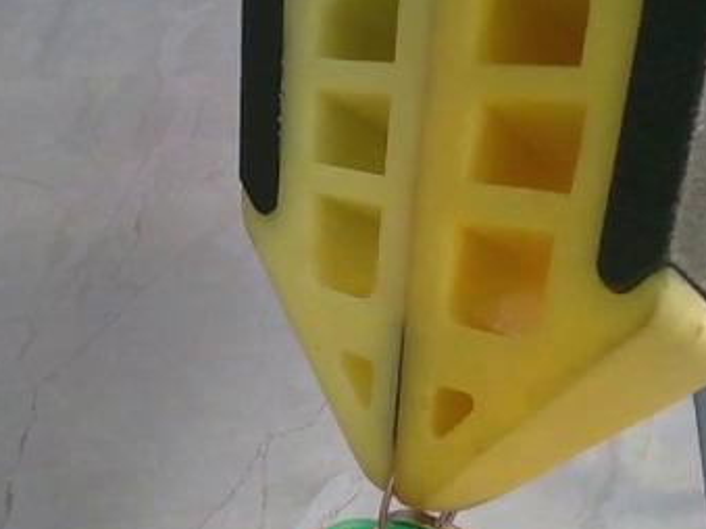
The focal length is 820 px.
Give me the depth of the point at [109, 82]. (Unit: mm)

Around 442 millimetres

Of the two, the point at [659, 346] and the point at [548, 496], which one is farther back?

The point at [548, 496]

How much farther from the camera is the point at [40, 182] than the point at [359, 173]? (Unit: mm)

Around 290 millimetres

